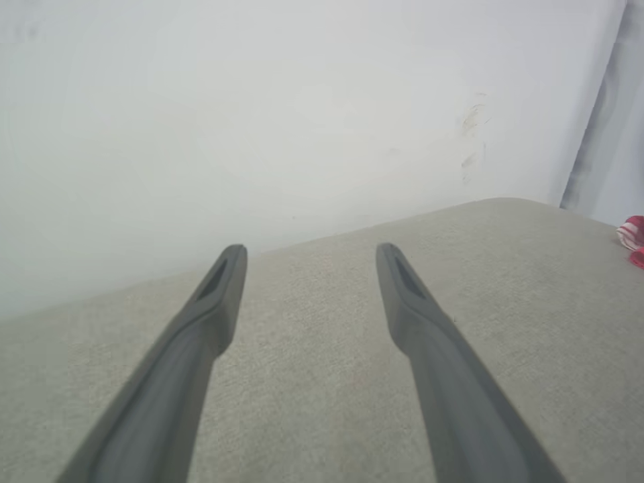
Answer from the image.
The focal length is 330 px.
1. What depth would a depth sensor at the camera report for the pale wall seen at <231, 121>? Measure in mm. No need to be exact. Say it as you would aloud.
four hundred seventy-three millimetres
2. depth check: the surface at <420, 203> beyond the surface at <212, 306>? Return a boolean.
true
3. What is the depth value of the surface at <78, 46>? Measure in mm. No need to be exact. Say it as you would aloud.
three hundred fifty-nine millimetres
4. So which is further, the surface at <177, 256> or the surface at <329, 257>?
the surface at <177, 256>
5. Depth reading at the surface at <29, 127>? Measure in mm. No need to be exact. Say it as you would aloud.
three hundred sixty-seven millimetres
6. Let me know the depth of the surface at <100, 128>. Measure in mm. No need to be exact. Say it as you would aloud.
four hundred one millimetres
